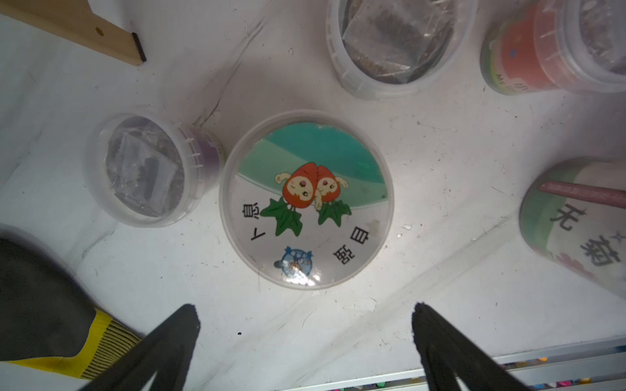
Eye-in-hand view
Input: Work out how far the surface at (48, 130) is from the strawberry jar @ (306, 199). In centimeters, please. Just the number.
Output: 25.3
Input: Find how much deeper the surface at (48, 130) is than the surface at (349, 65) in this image. In centimeters, please. Just the number.
Output: 8.6
Input: State how much farther from the camera the surface at (281, 289) is than the strawberry jar @ (306, 199). In centimeters, please. Just the number.
Output: 10.8
Input: Please report the distance between the lens and the surface at (227, 19). In centimeters, please. Just the number.
Output: 16.6
Input: In the actual world, the surface at (456, 38) is how far from the surface at (349, 65)? In centimeters, please. Just the number.
Output: 5.3
